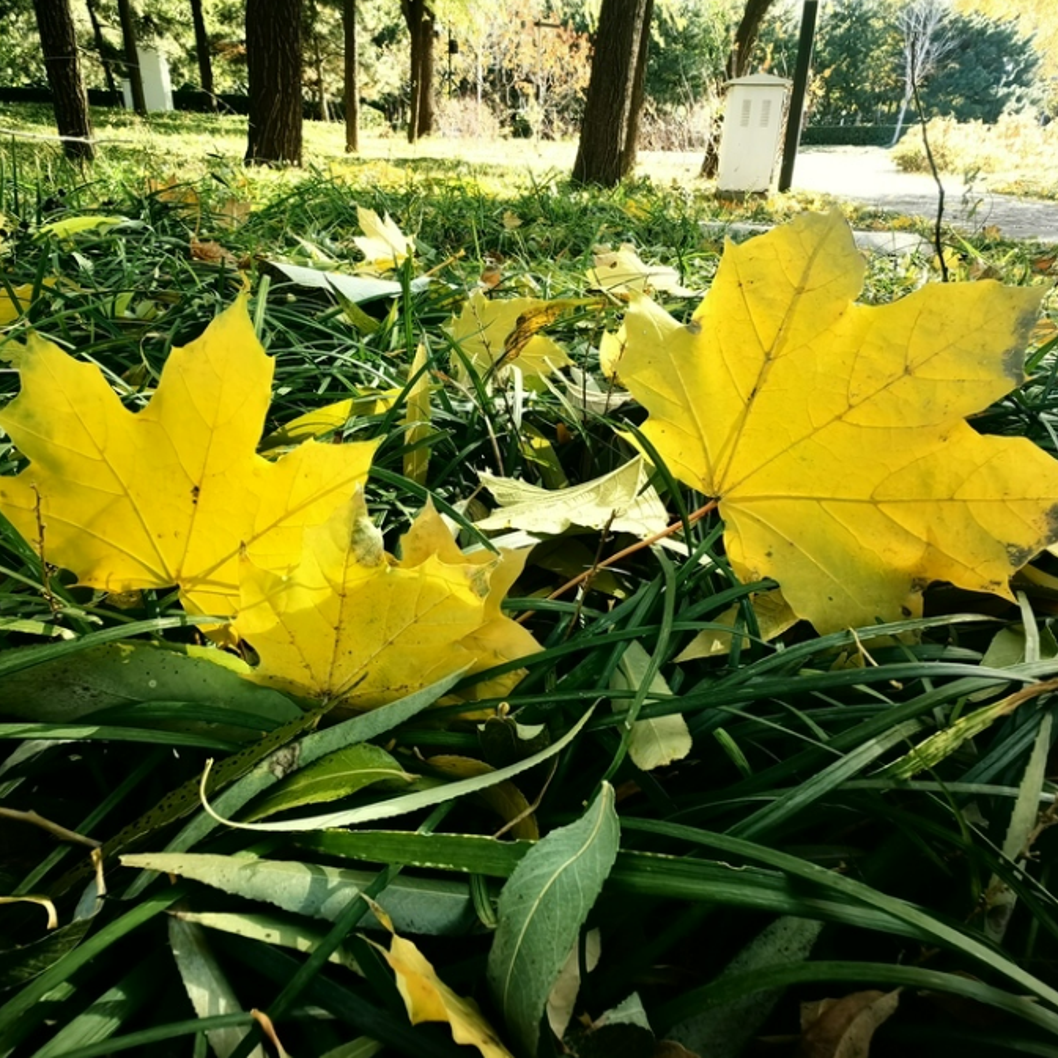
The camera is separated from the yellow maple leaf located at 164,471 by 28.8 cm.
